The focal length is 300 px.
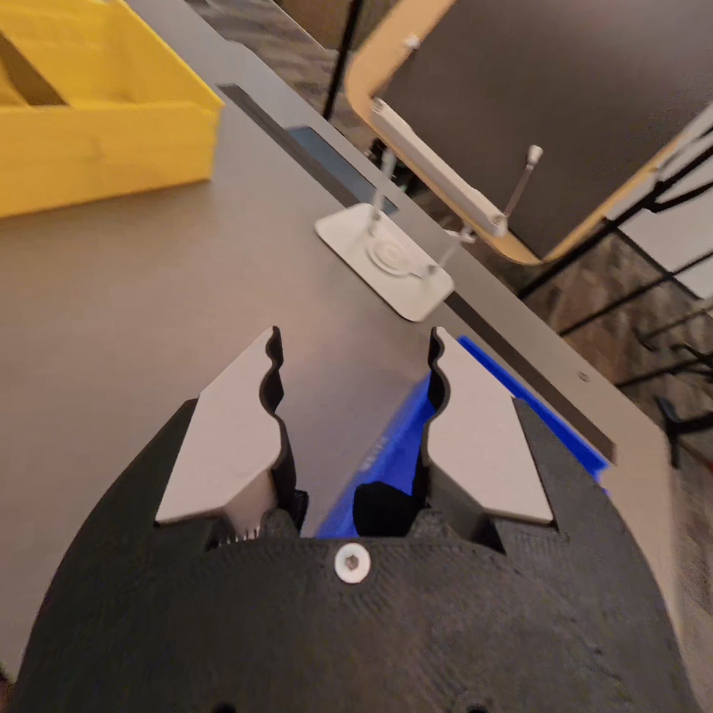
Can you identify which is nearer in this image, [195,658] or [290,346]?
[195,658]

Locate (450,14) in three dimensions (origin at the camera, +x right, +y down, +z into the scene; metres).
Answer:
(0.109, -0.396, 0.347)

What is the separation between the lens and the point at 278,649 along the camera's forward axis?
41mm

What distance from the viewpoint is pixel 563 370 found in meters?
0.560

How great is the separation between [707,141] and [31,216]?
4.077m

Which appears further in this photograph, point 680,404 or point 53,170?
point 680,404

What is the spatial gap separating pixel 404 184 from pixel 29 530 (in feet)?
7.798

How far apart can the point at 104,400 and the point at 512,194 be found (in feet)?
1.521

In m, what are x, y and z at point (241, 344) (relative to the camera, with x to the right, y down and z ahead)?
(-0.129, -0.014, 0.338)

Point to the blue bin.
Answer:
(405,436)

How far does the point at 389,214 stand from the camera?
0.582 metres

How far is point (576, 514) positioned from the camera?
6.1 centimetres

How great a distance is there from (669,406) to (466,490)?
2.873 m

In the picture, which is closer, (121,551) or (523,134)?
(121,551)

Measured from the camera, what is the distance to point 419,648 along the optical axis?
0.041m

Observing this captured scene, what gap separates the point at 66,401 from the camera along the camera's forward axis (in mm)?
252

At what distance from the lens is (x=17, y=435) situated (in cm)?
23.0

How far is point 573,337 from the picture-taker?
2037mm
